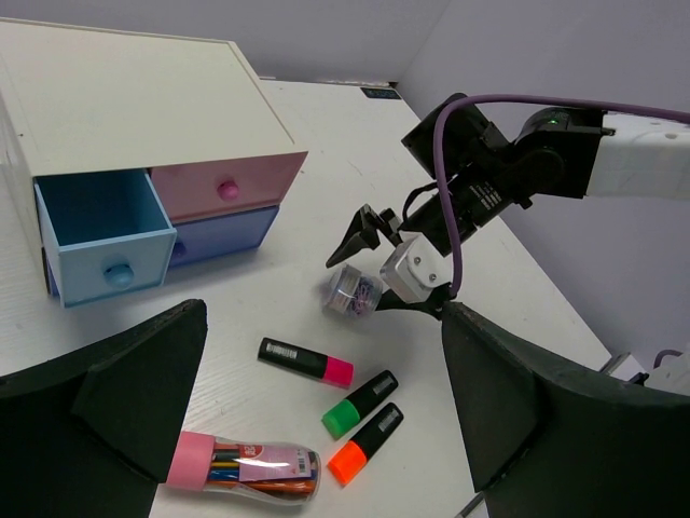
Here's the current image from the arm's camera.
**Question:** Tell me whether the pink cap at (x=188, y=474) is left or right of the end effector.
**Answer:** left

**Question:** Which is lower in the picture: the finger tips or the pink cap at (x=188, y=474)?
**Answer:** the pink cap at (x=188, y=474)

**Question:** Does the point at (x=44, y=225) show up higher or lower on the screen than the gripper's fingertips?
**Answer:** higher

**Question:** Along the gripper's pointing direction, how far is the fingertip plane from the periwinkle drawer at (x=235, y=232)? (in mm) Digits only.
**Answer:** 238

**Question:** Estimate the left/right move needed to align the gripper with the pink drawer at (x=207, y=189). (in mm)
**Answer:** 113 to the left

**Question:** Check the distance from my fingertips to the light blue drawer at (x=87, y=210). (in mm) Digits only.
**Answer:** 286

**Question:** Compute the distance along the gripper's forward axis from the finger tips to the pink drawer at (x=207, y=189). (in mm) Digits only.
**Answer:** 210

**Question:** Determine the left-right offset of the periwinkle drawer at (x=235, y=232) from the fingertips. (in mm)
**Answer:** 108 to the left

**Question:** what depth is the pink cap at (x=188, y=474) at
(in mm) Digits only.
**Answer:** 326

